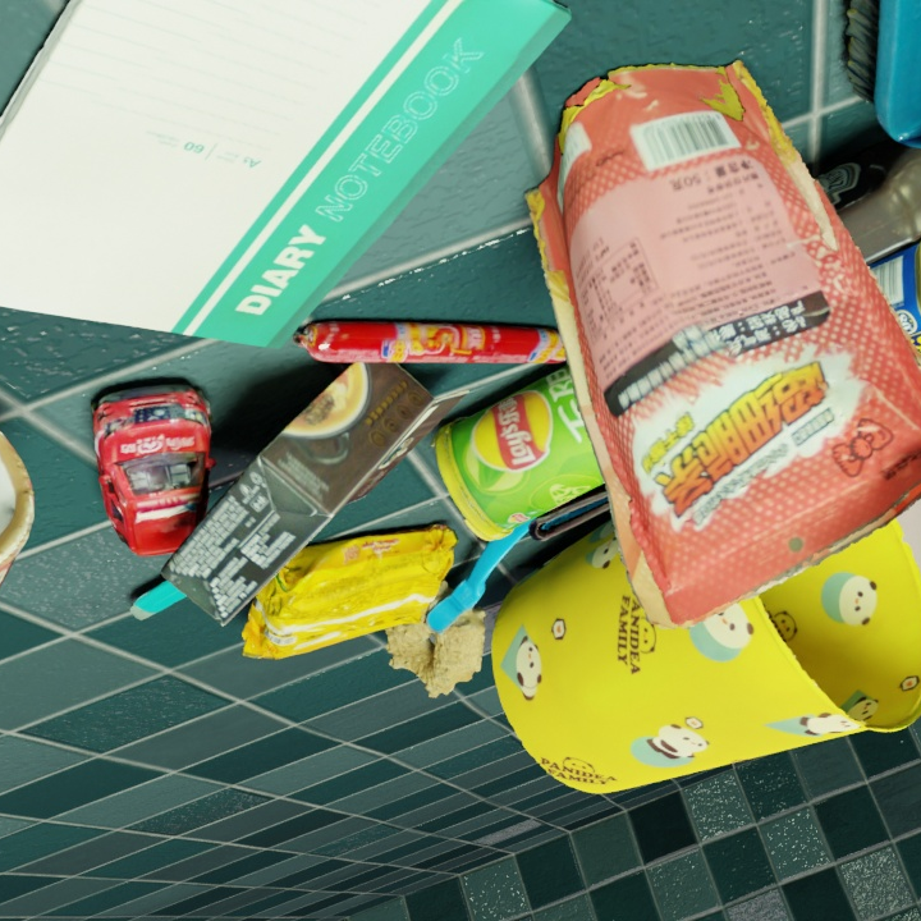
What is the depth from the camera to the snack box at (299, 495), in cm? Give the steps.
Edge pixels: (140, 619), (400, 367)
Physical size across the view ≈ 17.7 cm
Size in the image = √((400 − 140)² + (619 − 367)²) = 362 px
Focal length ≈ 1170 px
Depth = focal length × physical size ÷ size in the image = 1170 × 17.7 ÷ 362 = 57.2 cm
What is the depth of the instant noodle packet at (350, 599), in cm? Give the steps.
Edge pixels: (248, 615), (453, 559)
Physical size across the view ≈ 14.1 cm
Size in the image = √((453 − 248)² + (615 − 559)²) = 213 px
Depth = focal length × physical size ÷ size in the image = 1170 × 14.1 ÷ 213 = 77.5 cm
